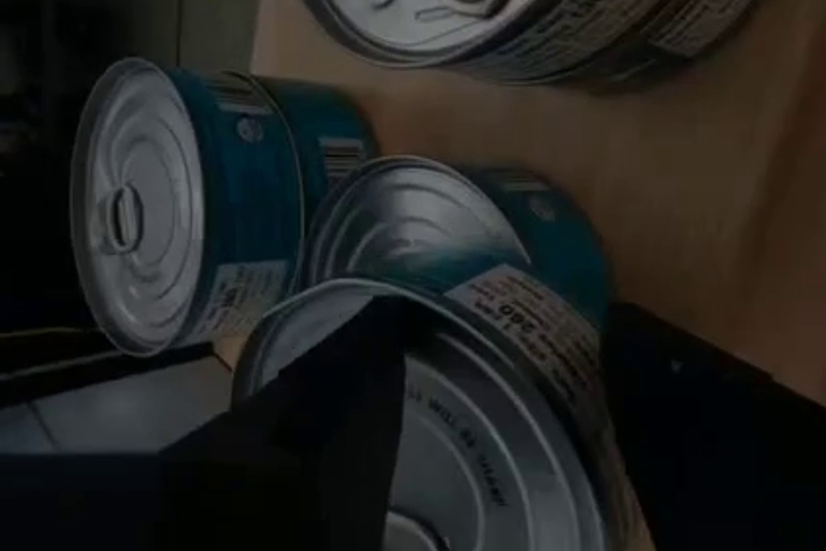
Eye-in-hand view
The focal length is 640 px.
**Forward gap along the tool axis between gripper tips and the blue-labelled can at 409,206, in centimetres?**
4.9 centimetres

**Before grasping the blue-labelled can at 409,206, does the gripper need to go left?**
Yes

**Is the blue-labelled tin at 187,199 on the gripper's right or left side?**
Left

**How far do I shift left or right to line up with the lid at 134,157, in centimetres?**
Left 10.5 centimetres

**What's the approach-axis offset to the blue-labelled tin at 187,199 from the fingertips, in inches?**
2.5 inches

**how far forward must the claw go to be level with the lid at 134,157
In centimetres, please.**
8.5 centimetres

